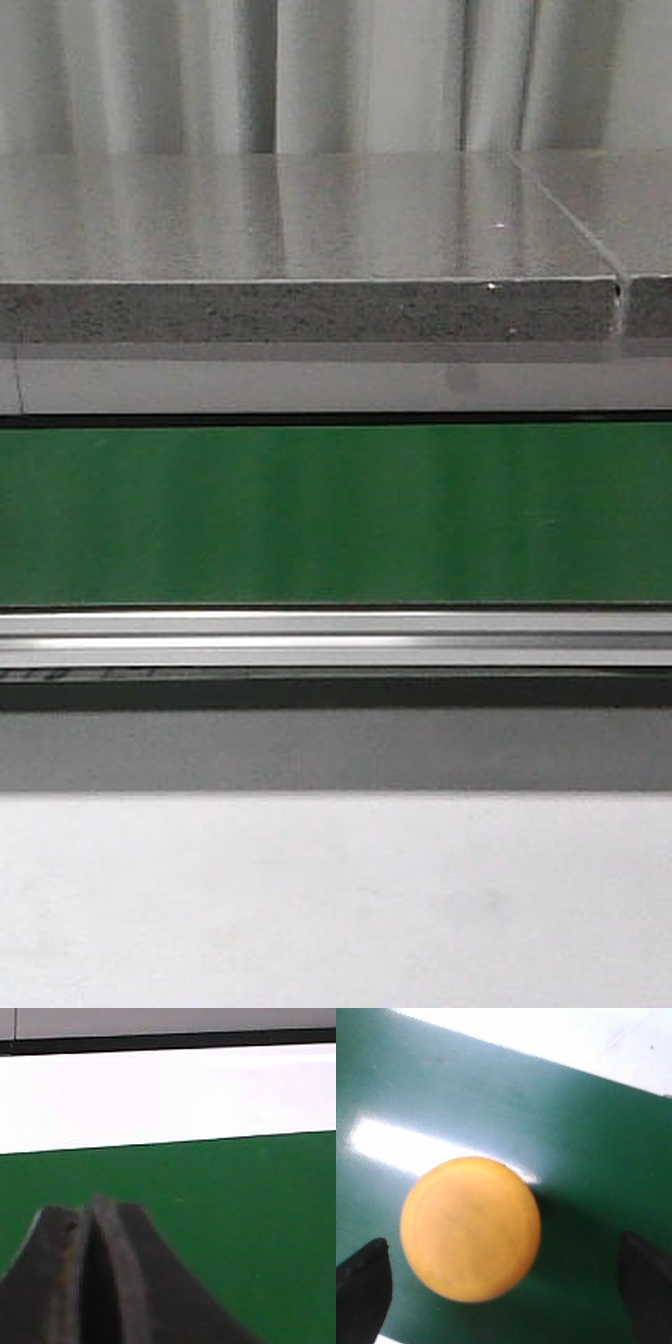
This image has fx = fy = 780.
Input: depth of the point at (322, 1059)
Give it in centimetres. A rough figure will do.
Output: About 62 centimeters
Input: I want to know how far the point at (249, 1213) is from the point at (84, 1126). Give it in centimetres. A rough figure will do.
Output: About 17 centimeters
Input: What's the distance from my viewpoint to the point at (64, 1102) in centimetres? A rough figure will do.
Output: About 54 centimeters
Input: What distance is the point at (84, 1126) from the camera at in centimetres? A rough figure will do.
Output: About 52 centimeters
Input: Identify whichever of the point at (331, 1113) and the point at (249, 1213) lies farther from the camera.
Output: The point at (331, 1113)
